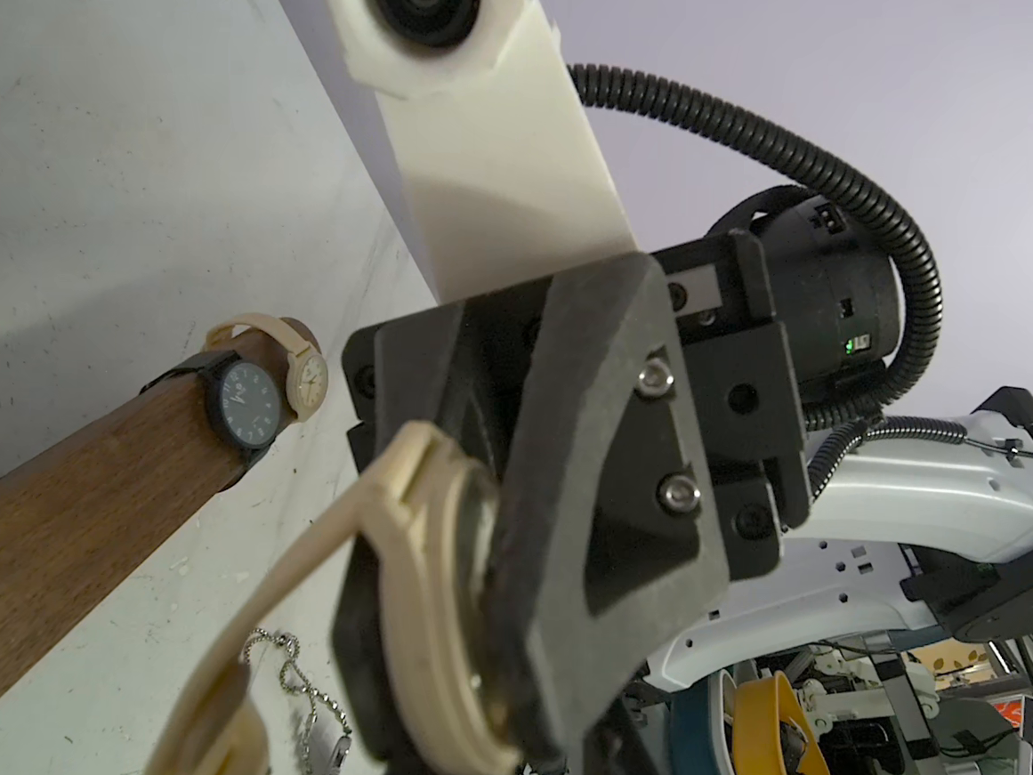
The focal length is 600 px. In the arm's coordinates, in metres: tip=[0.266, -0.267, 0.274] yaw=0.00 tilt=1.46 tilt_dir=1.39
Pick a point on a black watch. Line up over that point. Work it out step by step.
Black watch: pixel (244, 400)
Spot straight below the gripper: (530, 712)
Offset right in the image ≈ 0.002 m
Offset up in the image ≈ 0.169 m
Image right, in the arm's axes = (cos(yaw), sin(yaw)) = (cos(0.00), sin(0.00)) = (1.000, 0.000)
Image up, in the arm's axes = (-sin(yaw), cos(yaw)) = (0.000, 1.000)
Move = offset right * image right + offset up * image up = 0.002 * (1.000, 0.000) + 0.169 * (0.000, 1.000) = (0.002, 0.169) m
New position = tip + move = (0.266, -0.267) + (0.002, 0.169) = (0.268, -0.098) m
Distance to move = sqrt(0.002^2 + 0.169^2) = 0.169 m
Lined up before moving (within 0.02 m)? 0.169 >= 0.02, so no
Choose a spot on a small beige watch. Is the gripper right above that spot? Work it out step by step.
Small beige watch: pixel (309, 371)
Spot straight below the gripper: (530, 712)
Offset right in the image ≈ 0.025 m (measured in the arm's xy plane; from this camera angle, the point appears left of the landing spot)
Offset up in the image ≈ 0.210 m
Image right, in the arm's axes = (cos(yaw), sin(yaw)) = (cos(0.00), sin(0.00)) = (1.000, 0.000)
Image up, in the arm's axes = (-sin(yaw), cos(yaw)) = (0.000, 1.000)
Move = offset right * image right + offset up * image up = 0.025 * (1.000, 0.000) + 0.210 * (0.000, 1.000) = (0.025, 0.210) m
New position = tip + move = (0.266, -0.267) + (0.025, 0.210) = (0.291, -0.057) m
Distance to move = sqrt(0.025^2 + 0.210^2) = 0.211 m
Lined up (within 0.02 m)? 0.211 >= 0.02, so no
